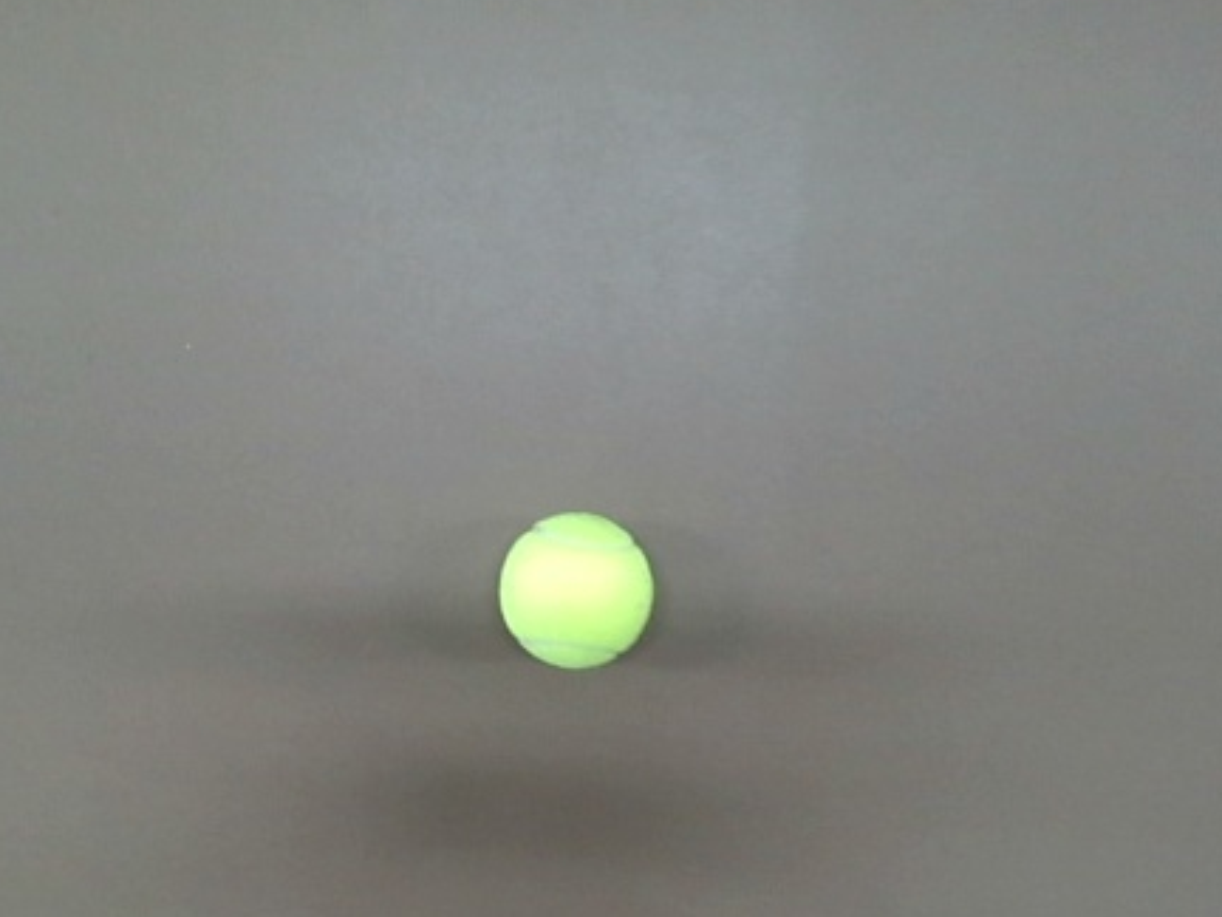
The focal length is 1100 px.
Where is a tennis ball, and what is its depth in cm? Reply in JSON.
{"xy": [578, 590], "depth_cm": 45.4}
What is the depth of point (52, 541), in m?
0.516
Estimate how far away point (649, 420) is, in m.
0.488
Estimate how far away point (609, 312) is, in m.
0.480
